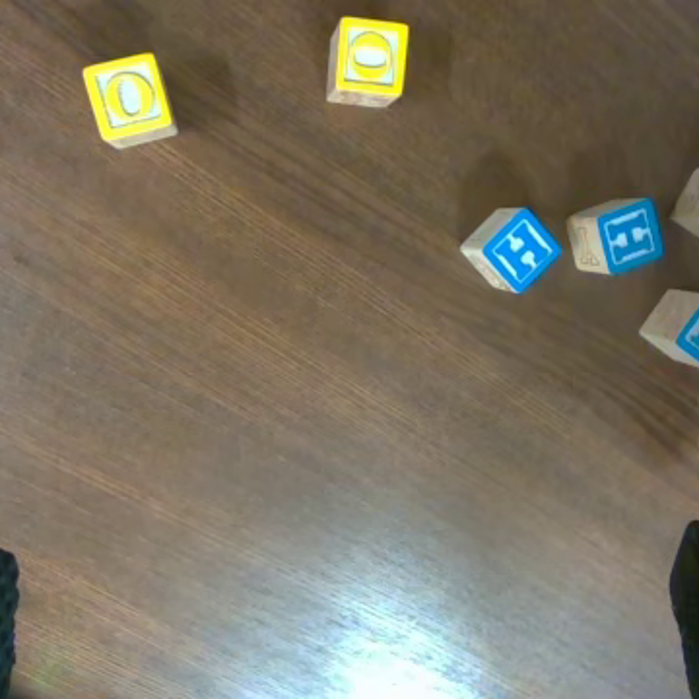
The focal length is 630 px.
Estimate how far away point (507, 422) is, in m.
0.35
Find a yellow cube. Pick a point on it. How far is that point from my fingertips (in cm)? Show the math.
Where the fingertips would meet: at (318, 573), depth ~ 9.5 cm
Yellow cube: at (127, 96), depth ~ 26.3 cm
Forward = object depth - fingertip depth = 26.3 - 9.5 = 16.8 cm
Right of the fingertips ~ -8.2 cm
Down from the fingertips ~ -14.0 cm
Distance = sqrt(forward**2 + right**2 + down**2) = sqrt(16.8**2 + (-8.2)**2 + (-14.0)**2) = 23.4 cm
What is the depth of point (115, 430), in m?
0.32
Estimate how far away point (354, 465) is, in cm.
34.1
